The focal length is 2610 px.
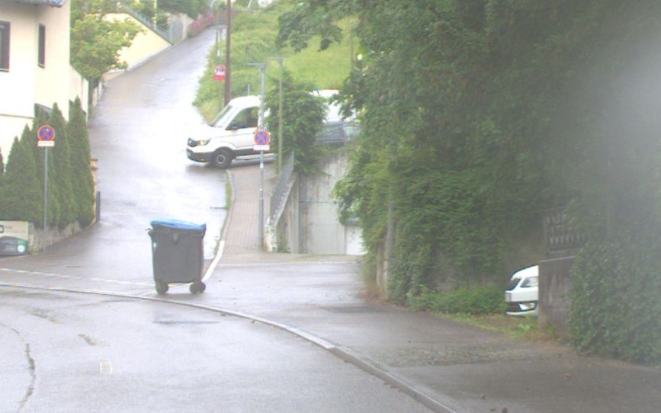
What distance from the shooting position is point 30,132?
2807 inches

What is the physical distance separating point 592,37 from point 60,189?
41.9 meters

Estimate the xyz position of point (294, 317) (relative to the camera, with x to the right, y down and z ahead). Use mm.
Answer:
(-548, 1687, 39908)

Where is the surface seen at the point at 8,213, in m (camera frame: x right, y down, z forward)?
(-8.03, 0.17, 65.28)

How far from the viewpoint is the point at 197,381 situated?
85.7 feet

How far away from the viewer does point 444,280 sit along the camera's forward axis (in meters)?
42.6

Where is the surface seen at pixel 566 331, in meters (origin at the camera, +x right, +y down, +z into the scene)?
(2.96, 1.56, 32.80)

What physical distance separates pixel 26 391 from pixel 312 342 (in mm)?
10552

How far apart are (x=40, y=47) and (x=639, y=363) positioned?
4613cm

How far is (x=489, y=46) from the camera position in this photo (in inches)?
987

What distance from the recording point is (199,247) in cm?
4925

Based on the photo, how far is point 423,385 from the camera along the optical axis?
2483 cm

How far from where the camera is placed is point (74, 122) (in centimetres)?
6566

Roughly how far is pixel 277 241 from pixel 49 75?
894 cm

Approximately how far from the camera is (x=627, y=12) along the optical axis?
24.8 metres

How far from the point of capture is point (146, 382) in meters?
26.0
